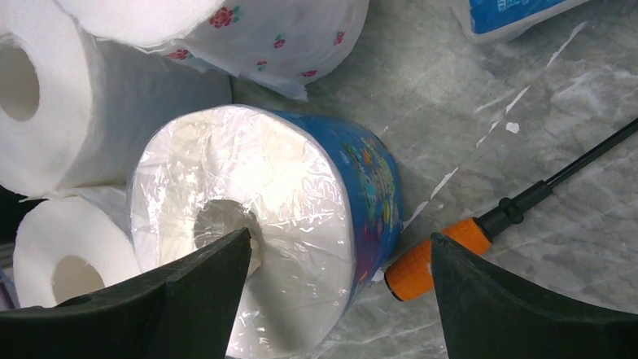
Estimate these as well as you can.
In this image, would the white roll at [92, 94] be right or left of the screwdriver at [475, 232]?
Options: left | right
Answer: left
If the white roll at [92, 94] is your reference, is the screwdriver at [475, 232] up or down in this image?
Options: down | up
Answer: down
